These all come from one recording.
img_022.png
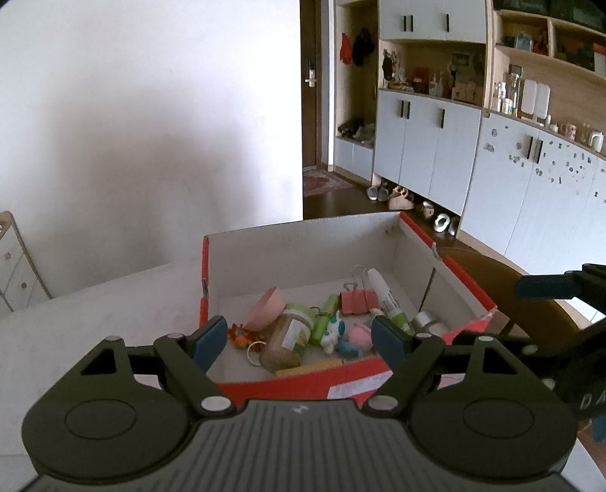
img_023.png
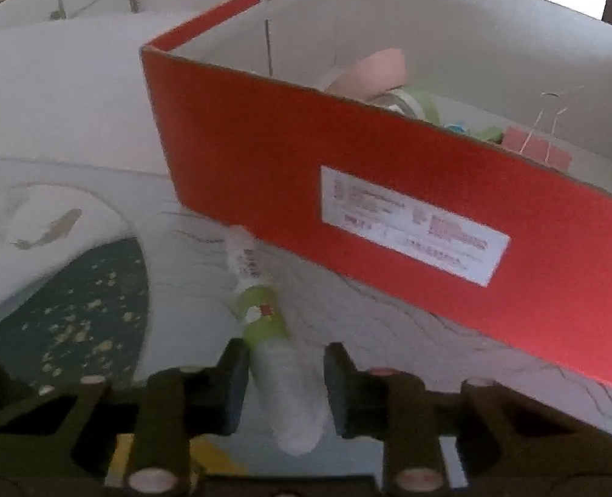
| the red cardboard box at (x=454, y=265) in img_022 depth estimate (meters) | 0.28 |
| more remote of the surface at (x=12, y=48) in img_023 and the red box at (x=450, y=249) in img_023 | surface at (x=12, y=48) in img_023 |
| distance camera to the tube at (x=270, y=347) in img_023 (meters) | 0.15 |
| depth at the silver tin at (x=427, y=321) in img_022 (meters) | 0.30 |
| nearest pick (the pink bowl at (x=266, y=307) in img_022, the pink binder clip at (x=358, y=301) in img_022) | pink bowl |
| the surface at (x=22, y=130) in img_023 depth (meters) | 0.33 |
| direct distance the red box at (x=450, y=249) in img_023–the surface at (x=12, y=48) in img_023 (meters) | 0.61 |
